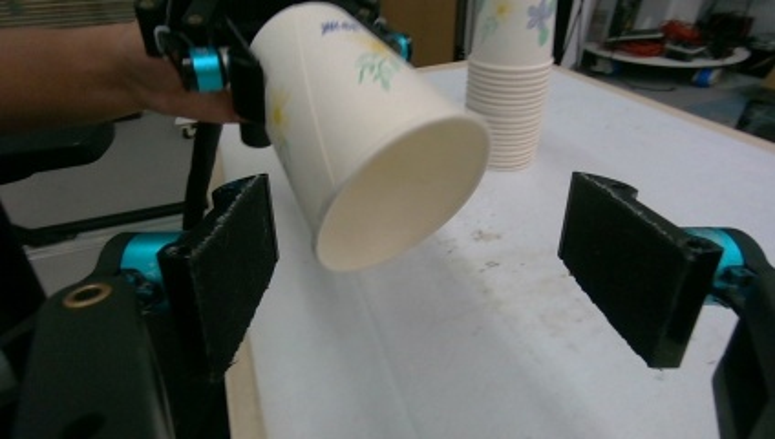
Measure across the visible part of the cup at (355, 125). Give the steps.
Real span ~ 5.7 cm
Edges: (279, 156), (439, 93)
Span in the image = sqrt((439 - 279)**2 + (156 - 93)**2) = 172 px
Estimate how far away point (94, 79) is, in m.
0.262
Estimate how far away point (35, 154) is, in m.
0.357
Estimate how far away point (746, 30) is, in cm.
247.5
